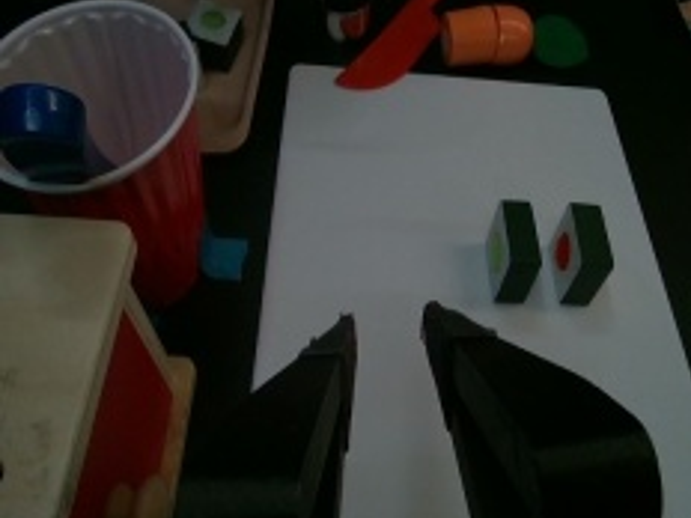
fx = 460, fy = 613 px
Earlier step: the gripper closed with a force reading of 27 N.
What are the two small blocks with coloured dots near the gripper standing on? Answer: A white board
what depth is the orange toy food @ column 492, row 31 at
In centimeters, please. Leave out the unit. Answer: 34.7
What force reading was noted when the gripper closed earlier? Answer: 27 N
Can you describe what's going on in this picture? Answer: A dark two-fingered gripper reaches over a white board where two small green and white blocks stand side by side. Around the board are a red toy knife, an orange toy food piece, and a red cup with a blue object inside. A wooden-looking box with a red side sits in the lower left corner.
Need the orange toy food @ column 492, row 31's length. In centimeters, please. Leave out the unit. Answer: 7.4
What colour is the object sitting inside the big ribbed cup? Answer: The object inside the cup is blue.
